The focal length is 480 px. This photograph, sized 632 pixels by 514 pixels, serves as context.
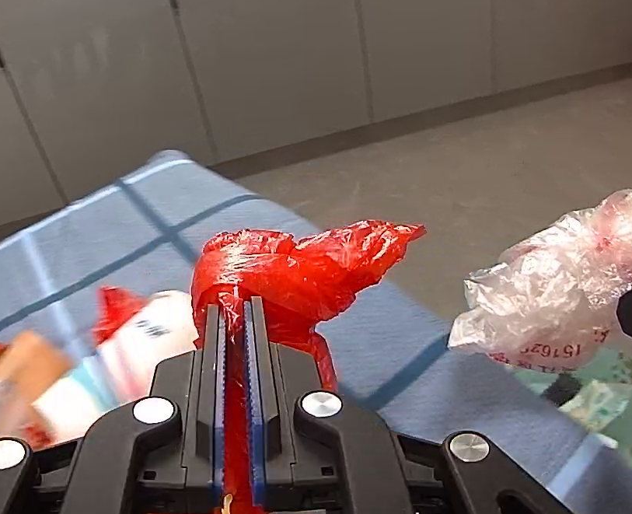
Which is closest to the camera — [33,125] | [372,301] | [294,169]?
[372,301]

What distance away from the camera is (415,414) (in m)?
0.237

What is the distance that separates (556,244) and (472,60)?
1.232 metres

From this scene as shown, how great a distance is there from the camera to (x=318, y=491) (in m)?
0.068

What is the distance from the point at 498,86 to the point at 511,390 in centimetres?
128.3

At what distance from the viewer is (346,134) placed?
49.89 inches

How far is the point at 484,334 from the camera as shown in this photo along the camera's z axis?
0.158 meters

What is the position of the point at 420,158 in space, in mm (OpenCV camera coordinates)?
(284, -255, 1247)

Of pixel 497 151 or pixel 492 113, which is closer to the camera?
pixel 497 151

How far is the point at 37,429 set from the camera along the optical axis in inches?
8.06

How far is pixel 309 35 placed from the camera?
1.049 m

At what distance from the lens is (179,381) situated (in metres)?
0.087

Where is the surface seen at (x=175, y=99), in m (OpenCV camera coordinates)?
(-0.328, -0.373, 1.057)

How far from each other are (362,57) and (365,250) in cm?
110.5

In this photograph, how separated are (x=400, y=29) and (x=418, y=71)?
0.131 metres

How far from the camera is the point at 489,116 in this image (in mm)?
1352

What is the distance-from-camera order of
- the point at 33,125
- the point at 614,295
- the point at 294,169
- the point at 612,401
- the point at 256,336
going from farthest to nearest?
the point at 294,169 > the point at 33,125 > the point at 612,401 > the point at 614,295 > the point at 256,336

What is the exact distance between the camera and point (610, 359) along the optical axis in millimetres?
472

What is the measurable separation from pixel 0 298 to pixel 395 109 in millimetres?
1131

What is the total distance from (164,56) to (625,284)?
3.464 feet

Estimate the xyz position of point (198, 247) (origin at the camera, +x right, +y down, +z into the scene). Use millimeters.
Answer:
(-87, -6, 350)

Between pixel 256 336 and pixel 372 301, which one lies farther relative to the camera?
pixel 372 301

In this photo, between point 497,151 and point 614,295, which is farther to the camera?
point 497,151
